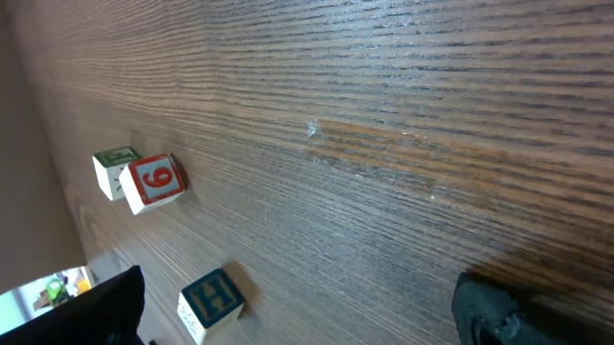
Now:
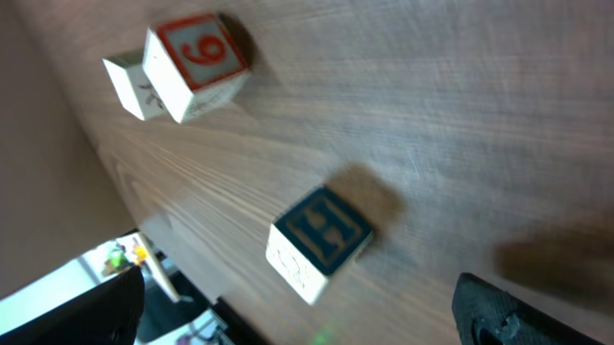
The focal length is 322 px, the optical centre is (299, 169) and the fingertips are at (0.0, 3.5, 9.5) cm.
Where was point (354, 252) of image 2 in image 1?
[229, 315]
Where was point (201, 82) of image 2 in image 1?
[151, 198]
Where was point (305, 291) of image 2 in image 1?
[196, 338]
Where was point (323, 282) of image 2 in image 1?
[203, 332]
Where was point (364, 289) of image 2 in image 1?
[243, 340]
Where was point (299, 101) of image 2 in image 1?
[209, 217]
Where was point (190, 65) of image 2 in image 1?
[147, 187]
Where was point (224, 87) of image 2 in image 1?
[167, 199]
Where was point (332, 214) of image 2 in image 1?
[220, 288]
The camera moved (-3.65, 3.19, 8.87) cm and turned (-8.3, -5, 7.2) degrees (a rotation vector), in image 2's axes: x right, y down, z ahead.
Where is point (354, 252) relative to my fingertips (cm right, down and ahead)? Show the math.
Same point in image 1: (229, 315)
Lens distortion: small
Without the rotation = (229, 315) rotated by (8.3, 5, -7.2) degrees = (276, 266)
Parallax in x = 276 - 354 = -78 px
Pixels from centre = 276 - 299 = -23 px
Depth = (focal length · move right - pixels from centre · move ahead) / parallax = (322 · (-3.65) - (-23) · 8.87) / (-78) = (-1175.3 - (-204.01)) / (-78) = -971.29 / (-78) = 12.5 cm
Right of the camera = (x - centre x) · depth / focal length = (354 - 299) · 12.5 / 322 = 2.1 cm
Down from the camera = (y - centre y) · depth / focal length = (252 - 169) · 12.5 / 322 = 3.2 cm
Offset = (right, down, depth) - fingertips = (2.1, 3.2, 12.5) - (0.0, 3.5, 9.5) = (2.1, -0.3, 3.0) cm
If I closed now, would that point be between the fingertips? no
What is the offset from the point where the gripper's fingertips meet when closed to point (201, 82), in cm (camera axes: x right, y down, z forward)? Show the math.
Same point in image 1: (151, 198)
Lens distortion: small
Without the rotation = (151, 198) rotated by (8.3, 5, -7.2) degrees = (186, 167)
Parallax in y = 167 - 82 = 85 px
Pixels from centre = 167 - 169 = -2 px
Depth = (focal length · move down - pixels from centre · move ahead) / parallax = (322 · 3.19 - (-2) · 8.87) / 85 = (1027.18 - (-17.74)) / 85 = 1044.92 / 85 = 12.3 cm
Right of the camera = (x - centre x) · depth / focal length = (201 - 299) · 12.3 / 322 = -3.7 cm
Down from the camera = (y - centre y) · depth / focal length = (82 - 169) · 12.3 / 322 = -3.3 cm
Offset = (right, down, depth) - fingertips = (-3.7, -3.3, 12.3) - (0.0, 3.5, 9.5) = (-3.7, -6.8, 2.8) cm
If I closed now, would that point be between the fingertips? no
